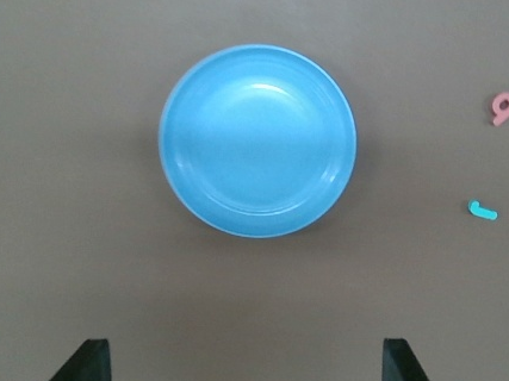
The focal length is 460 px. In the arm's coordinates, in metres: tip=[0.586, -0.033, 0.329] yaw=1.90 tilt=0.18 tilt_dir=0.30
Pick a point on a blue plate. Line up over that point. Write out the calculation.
Blue plate: at (258, 139)
Going straight down, the gripper lands at: (268, 148)
Offset right in the image ≈ -0.009 m
Offset up in the image ≈ 0.010 m
Image right, in the arm's axes = (cos(yaw), sin(yaw)) = (cos(1.90), sin(1.90)) = (-0.323, 0.946)
Image up, in the arm's axes = (-sin(yaw), cos(yaw)) = (-0.946, -0.323)
Move = offset right × image right + offset up × image up = -0.009 × (-0.323, 0.946) + 0.010 × (-0.946, -0.323) = (-0.007, -0.012) m
Goal = tip + move = (0.586, -0.033) + (-0.007, -0.012) = (0.579, -0.045) m
Length of the move = √((-0.007)² + (-0.012)²) = 0.014 m
Lined up before the move (within 0.02 m)? 0.014 < 0.02, so yes
